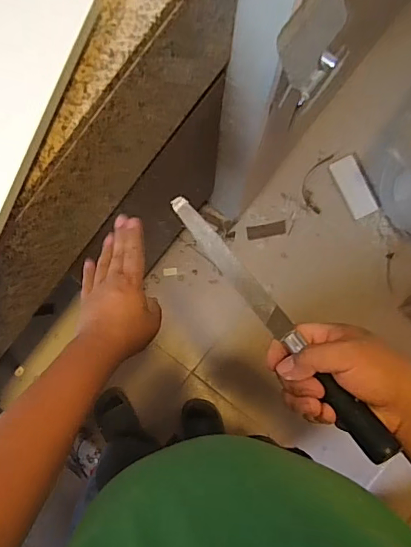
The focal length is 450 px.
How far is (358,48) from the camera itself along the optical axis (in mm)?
1611

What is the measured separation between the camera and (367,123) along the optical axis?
1495 millimetres

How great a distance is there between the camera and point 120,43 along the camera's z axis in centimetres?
57.0

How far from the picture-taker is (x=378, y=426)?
350 millimetres

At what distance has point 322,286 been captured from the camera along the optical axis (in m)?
1.48

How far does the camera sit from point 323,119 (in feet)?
4.93

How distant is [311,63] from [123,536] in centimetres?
71.2

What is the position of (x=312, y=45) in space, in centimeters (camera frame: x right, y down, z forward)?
(13.8, -29.8, 75.6)

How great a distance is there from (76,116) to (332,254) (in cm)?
107.6

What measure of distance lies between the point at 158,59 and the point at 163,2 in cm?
6.1

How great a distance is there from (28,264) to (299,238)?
1.01 meters

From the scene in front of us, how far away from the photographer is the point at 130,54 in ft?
1.88

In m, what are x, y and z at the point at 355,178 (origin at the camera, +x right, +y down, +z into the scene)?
(0.415, -0.232, 1.474)

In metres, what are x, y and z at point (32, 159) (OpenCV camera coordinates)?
(-0.194, -0.112, 0.509)

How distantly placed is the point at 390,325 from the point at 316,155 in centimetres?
55.6

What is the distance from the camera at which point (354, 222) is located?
147.4 centimetres

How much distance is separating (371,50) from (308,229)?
0.56 metres

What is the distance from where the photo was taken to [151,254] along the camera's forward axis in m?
1.42
